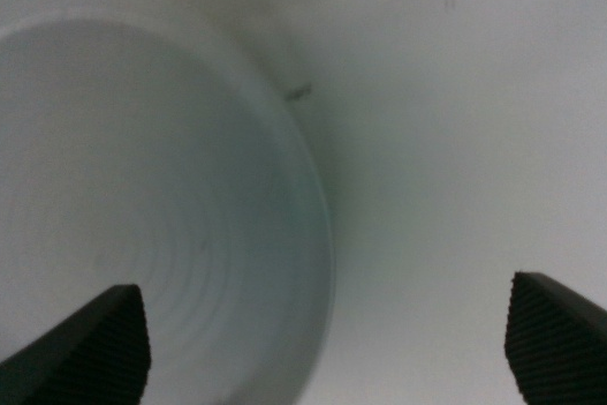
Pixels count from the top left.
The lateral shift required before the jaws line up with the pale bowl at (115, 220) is 8 cm left.
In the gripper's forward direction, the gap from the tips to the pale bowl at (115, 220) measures 8 cm.
